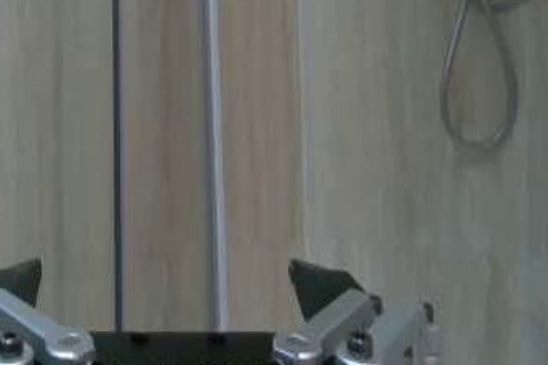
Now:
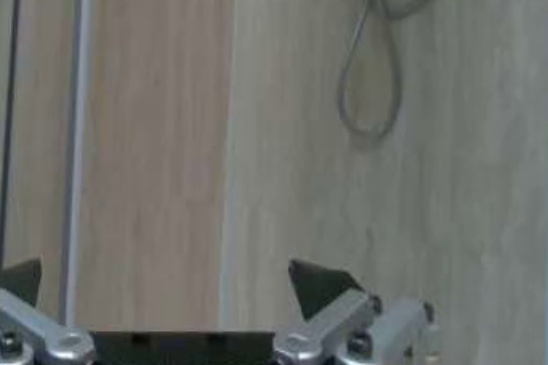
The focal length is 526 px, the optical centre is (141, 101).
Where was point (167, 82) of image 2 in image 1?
[237, 113]
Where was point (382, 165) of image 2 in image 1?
[501, 178]
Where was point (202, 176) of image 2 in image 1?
[280, 212]
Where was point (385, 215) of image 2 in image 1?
[512, 236]
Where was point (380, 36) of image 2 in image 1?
[484, 31]
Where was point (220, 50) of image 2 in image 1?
[287, 70]
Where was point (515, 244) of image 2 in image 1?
out of view
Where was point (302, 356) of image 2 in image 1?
on the gripper
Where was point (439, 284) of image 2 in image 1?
out of view
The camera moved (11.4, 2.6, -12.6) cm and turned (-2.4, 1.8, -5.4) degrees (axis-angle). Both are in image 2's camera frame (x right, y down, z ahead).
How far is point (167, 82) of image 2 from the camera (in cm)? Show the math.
Match in image 1: (237, 113)
Lens distortion: small
Corrected for the turn = (237, 113) rotated by (2.4, -1.8, 5.4) degrees = (219, 99)
Parallax in x = 219 - 167 = 52 px
Pixels from centre = 219 - 141 = 78 px
Depth = (focal length * move right - pixels from centre * move ahead) / parallax = (526 * 11.4 - 78 * (-12.6)) / 52 = (5996.4 - (-982.8)) / 52 = 6979.2 / 52 = 134.2 cm
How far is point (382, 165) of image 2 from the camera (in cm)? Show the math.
Match in image 1: (501, 178)
Lens distortion: small, but non-square pixels can throw off triangulation
Depth: about 114.2 cm
